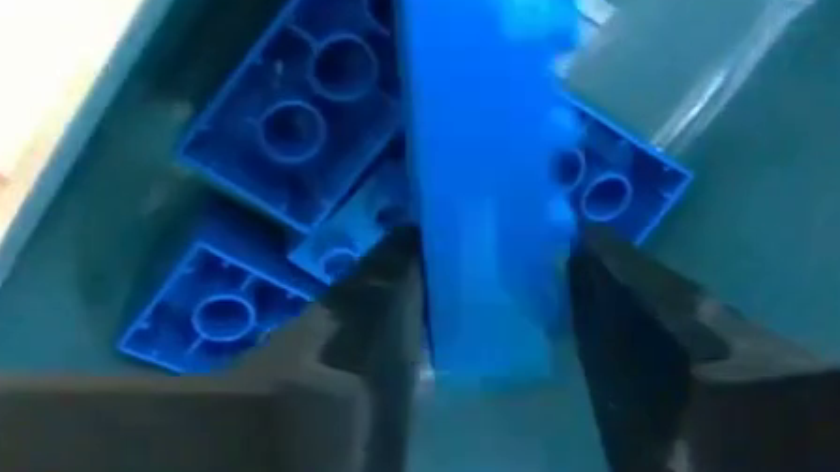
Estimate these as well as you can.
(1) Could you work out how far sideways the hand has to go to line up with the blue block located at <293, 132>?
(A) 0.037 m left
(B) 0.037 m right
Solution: (A)
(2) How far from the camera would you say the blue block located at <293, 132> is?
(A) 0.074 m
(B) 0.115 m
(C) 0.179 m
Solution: (B)
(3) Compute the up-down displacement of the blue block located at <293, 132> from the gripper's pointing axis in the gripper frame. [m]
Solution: 0.018 m up
